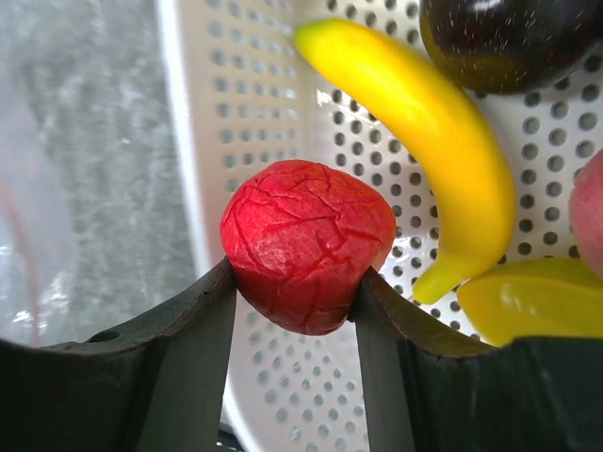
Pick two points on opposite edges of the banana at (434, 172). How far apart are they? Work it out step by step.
Actual size ≈ 12.5 cm
Opposite edges: (365, 26), (481, 272)
Size in the image = √((481 − 365)² + (272 − 26)²) = 272 px
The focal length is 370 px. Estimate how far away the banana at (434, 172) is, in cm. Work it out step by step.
Depth = focal length × actual size / size in the image = 370 × 12.5 / 272 = 17.0 cm
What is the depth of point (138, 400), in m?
0.061
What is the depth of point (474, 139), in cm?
15.1
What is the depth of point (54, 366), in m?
0.044
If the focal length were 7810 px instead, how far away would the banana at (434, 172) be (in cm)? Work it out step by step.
Depth = focal length × actual size / size in the image = 7810 × 12.5 / 272 = 358.9 cm
